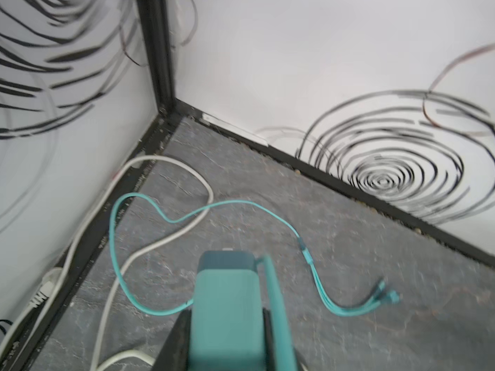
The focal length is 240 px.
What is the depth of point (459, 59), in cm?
25.3
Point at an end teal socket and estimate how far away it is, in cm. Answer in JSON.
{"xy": [226, 348], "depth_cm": 7.4}
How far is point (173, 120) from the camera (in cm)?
44.6
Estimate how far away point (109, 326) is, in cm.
31.1
